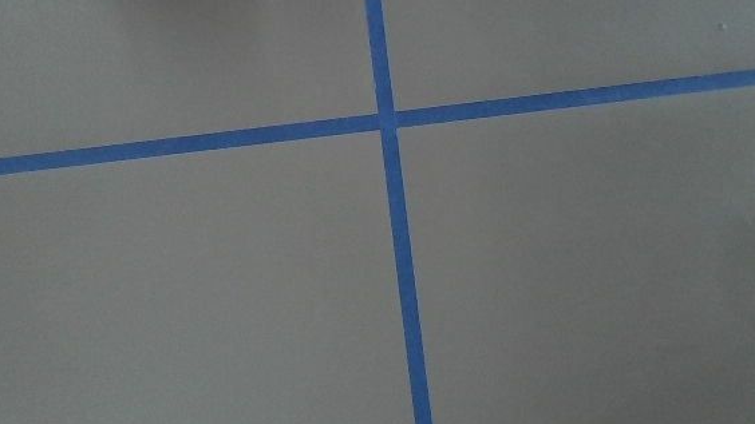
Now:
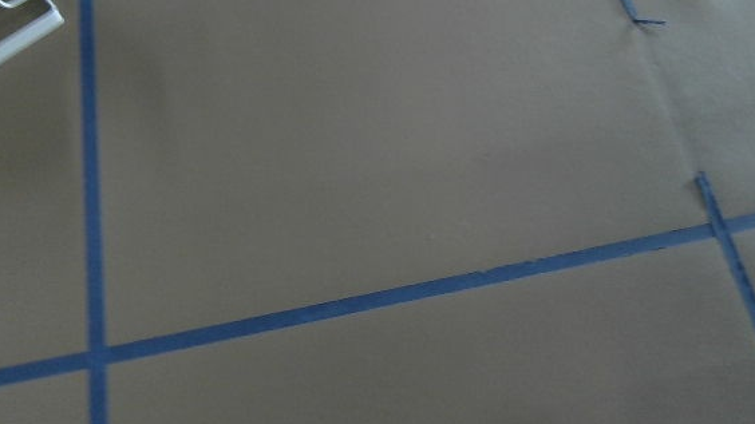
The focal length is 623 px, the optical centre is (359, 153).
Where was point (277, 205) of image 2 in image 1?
out of view
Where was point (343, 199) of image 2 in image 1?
out of view
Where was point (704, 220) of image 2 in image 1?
out of view
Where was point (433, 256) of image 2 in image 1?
[725, 47]
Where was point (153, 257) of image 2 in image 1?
[435, 27]
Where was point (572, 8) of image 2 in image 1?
out of view
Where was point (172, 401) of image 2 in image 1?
[458, 166]
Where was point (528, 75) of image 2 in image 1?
out of view
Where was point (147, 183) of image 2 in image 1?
out of view
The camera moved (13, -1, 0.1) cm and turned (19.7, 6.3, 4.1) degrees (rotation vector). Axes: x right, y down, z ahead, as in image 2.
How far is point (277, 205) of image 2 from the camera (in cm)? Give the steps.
In image 1: out of view, so can't triangulate
Estimated depth: about 40.3 cm
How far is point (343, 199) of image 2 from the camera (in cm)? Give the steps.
In image 1: out of view, so can't triangulate
Estimated depth: about 40.8 cm
